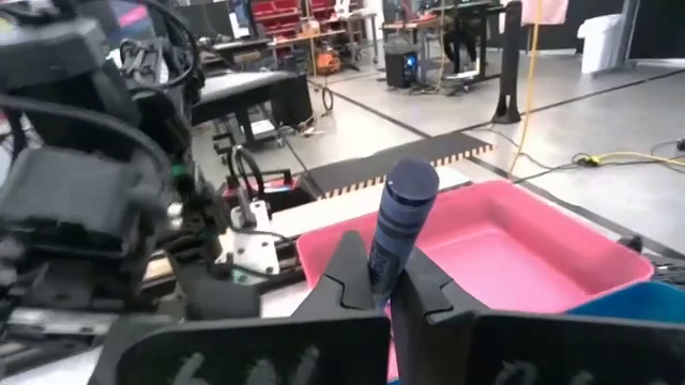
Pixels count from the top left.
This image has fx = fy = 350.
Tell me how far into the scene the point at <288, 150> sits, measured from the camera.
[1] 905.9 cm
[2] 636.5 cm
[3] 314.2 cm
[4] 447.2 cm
[3]
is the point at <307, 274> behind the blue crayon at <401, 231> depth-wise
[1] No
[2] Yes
[2]
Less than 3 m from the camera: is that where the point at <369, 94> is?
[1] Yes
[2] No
[2]
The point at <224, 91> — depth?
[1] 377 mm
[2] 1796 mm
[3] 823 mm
[3]
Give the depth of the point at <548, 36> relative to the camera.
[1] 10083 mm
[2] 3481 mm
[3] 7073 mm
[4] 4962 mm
[4]
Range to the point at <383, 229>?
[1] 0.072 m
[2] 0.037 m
[1]
